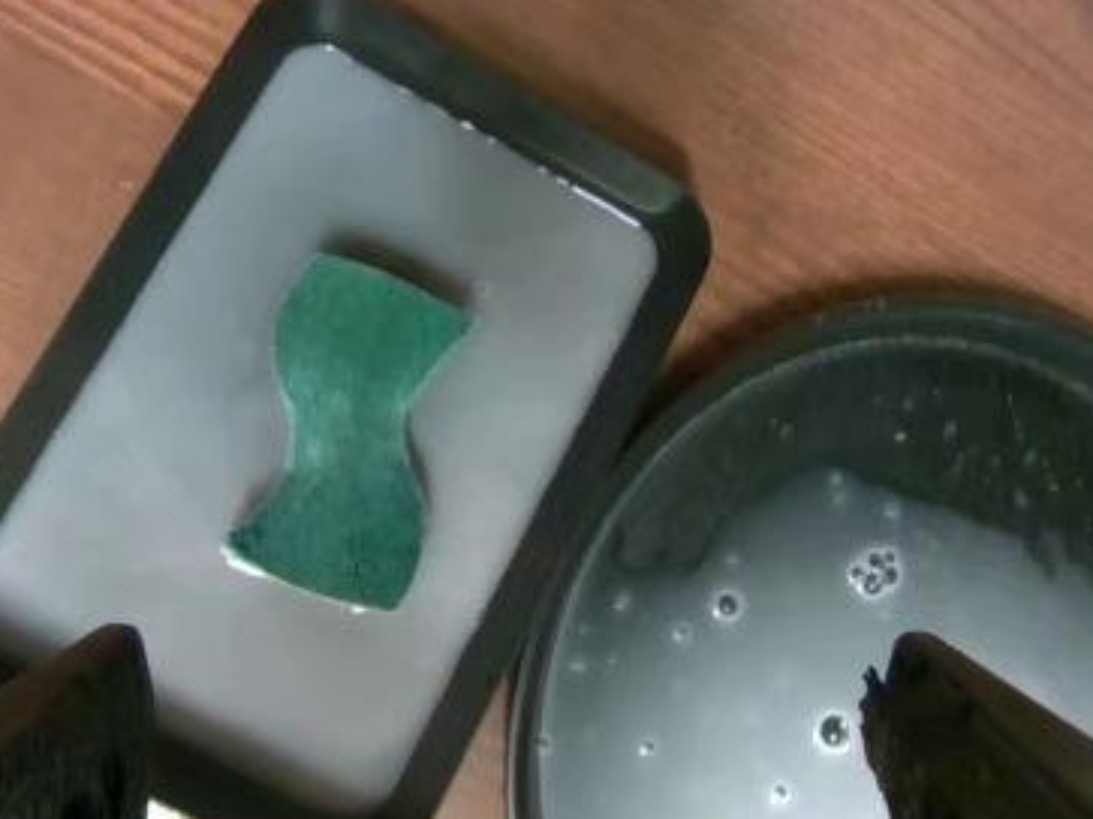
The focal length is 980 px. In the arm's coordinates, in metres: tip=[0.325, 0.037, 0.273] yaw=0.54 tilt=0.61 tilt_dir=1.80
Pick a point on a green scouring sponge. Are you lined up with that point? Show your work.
Green scouring sponge: at (365, 332)
Going straight down, the gripper lands at: (359, 515)
Gap right in the picture ≈ 0.000 m
Gap up in the picture ≈ 0.064 m
Picture right, in the arm's axes = (cos(yaw), sin(yaw)) = (cos(0.54), sin(0.54)) = (0.858, 0.514)
Picture up, in the arm's axes = (-sin(yaw), cos(yaw)) = (-0.514, 0.858)
Move = gap right × picture right + gap up × picture up = 0.000 × (0.858, 0.514) + 0.064 × (-0.514, 0.858) = (-0.033, 0.055) m
Goal = tip + move = (0.325, 0.037) + (-0.033, 0.055) = (0.292, 0.092) m
Length of the move = √((-0.033)² + 0.055²) = 0.064 m
Lined up (within 0.02 m)? 0.064 ≥ 0.02, so no
